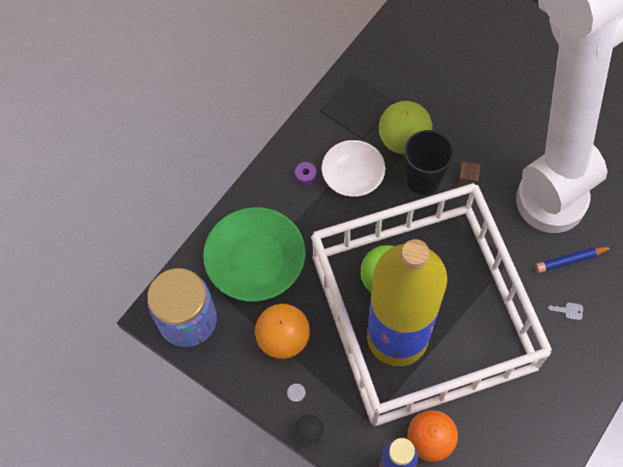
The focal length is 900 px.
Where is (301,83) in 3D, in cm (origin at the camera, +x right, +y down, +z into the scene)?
(-2.8, -40.4, 244.1)

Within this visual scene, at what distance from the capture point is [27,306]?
220.0cm

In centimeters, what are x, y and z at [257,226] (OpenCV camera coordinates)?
(-8.1, -1.1, 135.2)

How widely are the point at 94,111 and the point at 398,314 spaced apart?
156.5 cm

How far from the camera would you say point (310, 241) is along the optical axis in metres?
1.350

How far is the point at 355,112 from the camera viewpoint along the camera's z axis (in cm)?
143.6

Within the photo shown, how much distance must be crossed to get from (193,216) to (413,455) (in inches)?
51.46

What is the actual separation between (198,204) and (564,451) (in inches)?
51.53

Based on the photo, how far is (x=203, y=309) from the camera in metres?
1.215

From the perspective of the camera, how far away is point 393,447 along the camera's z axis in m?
1.091

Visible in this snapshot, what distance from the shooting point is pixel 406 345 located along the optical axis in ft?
3.868

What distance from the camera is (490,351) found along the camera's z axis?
4.182 ft

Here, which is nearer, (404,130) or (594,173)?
(594,173)

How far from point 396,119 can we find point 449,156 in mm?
102

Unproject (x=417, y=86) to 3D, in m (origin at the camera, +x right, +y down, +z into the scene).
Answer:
(0.172, -0.238, 1.457)

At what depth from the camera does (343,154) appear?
1.399 meters

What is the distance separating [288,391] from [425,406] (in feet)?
0.626

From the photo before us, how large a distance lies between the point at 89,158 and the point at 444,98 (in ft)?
3.955

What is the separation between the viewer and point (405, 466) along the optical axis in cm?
110.3
